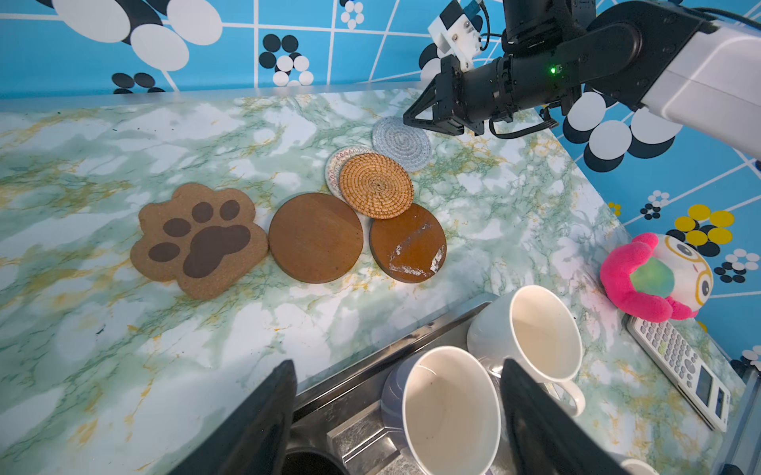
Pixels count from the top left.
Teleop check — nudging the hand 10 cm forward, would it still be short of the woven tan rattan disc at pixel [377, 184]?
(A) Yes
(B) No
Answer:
A
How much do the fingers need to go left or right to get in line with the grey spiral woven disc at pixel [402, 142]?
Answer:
Right: 1.4 cm
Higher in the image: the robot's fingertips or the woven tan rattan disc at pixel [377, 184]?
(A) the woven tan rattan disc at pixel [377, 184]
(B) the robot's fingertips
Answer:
A
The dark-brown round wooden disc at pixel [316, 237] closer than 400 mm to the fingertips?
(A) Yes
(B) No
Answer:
A
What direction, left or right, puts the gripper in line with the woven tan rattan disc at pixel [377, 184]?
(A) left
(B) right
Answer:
A
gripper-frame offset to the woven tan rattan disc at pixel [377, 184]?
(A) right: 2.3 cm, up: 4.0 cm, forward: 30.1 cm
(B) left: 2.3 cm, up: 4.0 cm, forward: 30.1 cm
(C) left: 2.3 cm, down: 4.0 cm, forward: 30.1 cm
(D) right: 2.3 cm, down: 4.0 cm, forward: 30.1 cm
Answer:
C
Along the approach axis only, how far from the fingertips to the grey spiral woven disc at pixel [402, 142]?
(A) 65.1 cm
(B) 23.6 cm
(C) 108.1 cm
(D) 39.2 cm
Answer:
D
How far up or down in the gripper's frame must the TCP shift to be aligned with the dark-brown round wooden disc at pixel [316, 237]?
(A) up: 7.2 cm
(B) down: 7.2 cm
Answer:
B
